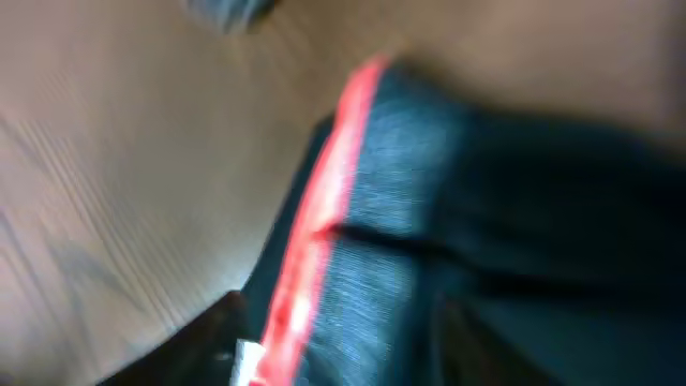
- distance from camera to the point at column 313, row 75: 22.2 centimeters.
- distance from camera to the point at column 62, row 48: 28.8 centimeters.
- distance from camera to the point at column 530, row 325: 16.9 centimeters.
- distance from camera to the point at column 524, row 184: 17.2 centimeters.
- distance from camera to the point at column 637, row 355: 16.2 centimeters.
- distance from camera to the point at column 325, row 79: 22.0 centimeters.
- the point at column 465, row 214 camera depth: 17.2 centimeters.
